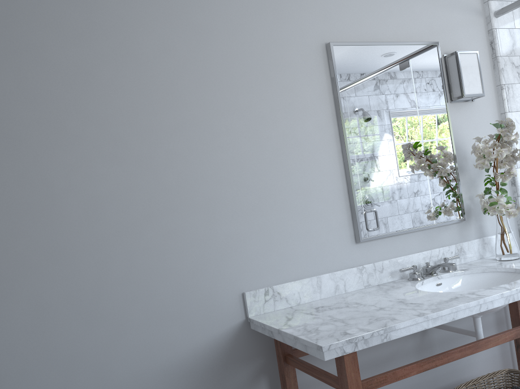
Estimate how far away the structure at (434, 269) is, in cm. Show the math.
Endpoints: (399, 270), (459, 257)
True size ≈ 30.6 cm
Apparent size = √((459 - 399)² + (270 - 257)²) = 61 px
Focal length ≈ 500 px
Distance from the camera = focal length × true size / apparent size = 500 × 30.6 / 61 = 250.8 cm
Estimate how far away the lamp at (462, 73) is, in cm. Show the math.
Endpoints: (460, 51), (467, 101)
True size ≈ 27.6 cm
Apparent size = √((467 - 460)² + (101 - 51)²) = 50 px
Distance from the camera = focal length × true size / apparent size = 500 × 27.6 / 50 = 276.0 cm
